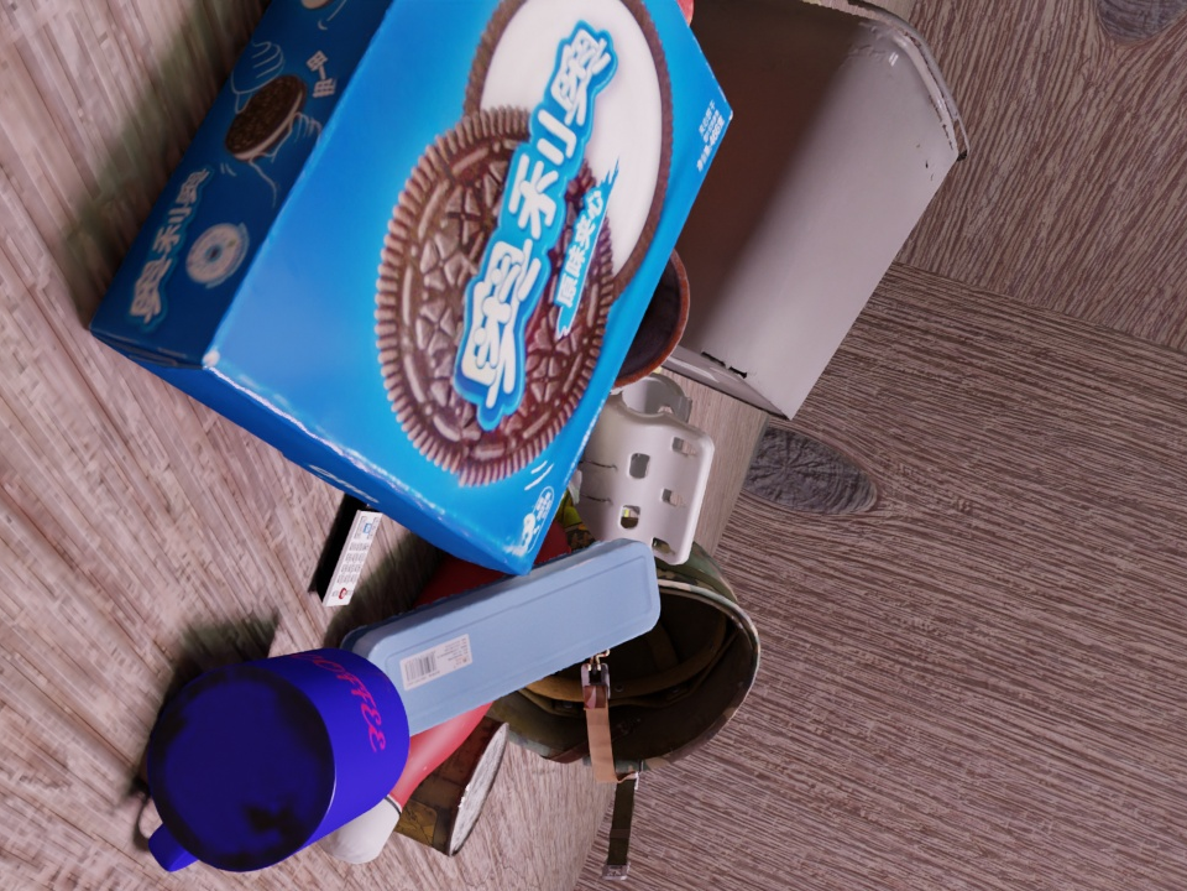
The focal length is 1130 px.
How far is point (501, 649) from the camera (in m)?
0.64
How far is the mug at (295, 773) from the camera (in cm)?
48.5
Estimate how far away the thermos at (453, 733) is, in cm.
68.4
